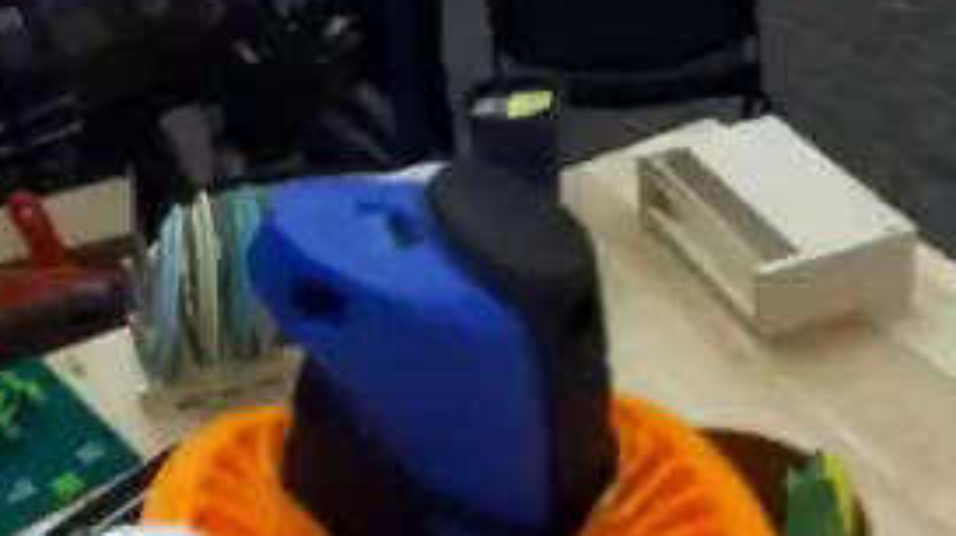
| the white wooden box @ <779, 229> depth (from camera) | 0.84 metres |
